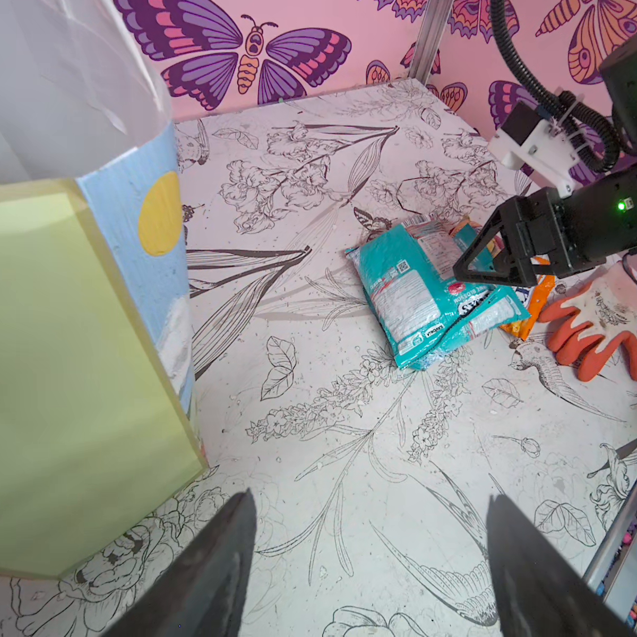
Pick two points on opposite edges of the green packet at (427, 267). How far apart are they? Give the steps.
Actual size ≈ 15.2 cm
Edges: (404, 221), (464, 343)
Apparent size = sqrt((464 - 404)^2 + (343 - 221)^2) = 136 px
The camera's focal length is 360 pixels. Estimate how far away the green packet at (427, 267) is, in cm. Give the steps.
Depth = focal length * actual size / apparent size = 360 * 15.2 / 136 = 40.2 cm
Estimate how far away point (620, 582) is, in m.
0.34
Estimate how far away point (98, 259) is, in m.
0.11
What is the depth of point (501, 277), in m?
0.31
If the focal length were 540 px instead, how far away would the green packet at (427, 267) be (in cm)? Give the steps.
Depth = focal length * actual size / apparent size = 540 * 15.2 / 136 = 60.4 cm
